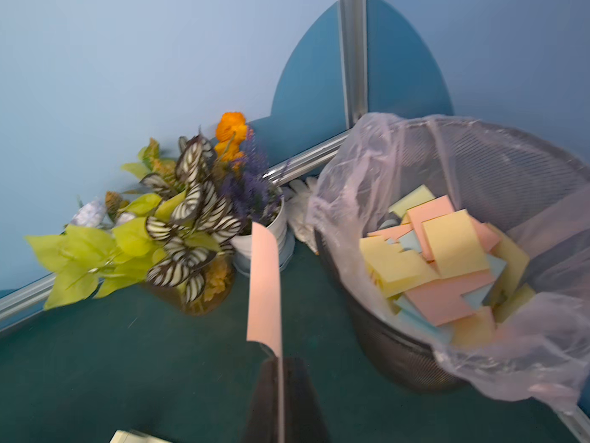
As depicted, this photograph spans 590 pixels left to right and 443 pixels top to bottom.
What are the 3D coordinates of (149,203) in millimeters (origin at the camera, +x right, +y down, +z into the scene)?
(-193, -22, 361)

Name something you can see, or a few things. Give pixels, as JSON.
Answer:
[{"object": "pink square sticky note", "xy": [264, 284]}, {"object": "amber glass vase", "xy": [212, 295]}, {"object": "translucent plastic liner", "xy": [351, 257]}, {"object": "white pot", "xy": [279, 227]}]

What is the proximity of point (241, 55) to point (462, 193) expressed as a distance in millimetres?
390

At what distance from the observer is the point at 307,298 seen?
52.6cm

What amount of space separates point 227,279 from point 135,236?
225 millimetres

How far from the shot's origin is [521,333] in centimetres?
20.8

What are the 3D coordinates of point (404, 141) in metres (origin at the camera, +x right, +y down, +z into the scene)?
(0.123, -0.085, 0.336)

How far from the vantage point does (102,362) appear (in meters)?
0.52

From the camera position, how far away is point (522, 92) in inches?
12.11

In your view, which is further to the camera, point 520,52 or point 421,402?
point 421,402

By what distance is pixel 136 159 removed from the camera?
19.94 inches

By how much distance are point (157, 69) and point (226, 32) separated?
123 millimetres

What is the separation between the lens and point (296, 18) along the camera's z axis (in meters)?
0.47

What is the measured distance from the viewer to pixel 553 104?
0.29 meters

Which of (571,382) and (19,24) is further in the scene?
(19,24)

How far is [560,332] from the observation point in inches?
7.55

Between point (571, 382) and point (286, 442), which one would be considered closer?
point (286, 442)

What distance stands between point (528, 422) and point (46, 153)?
77.9 centimetres
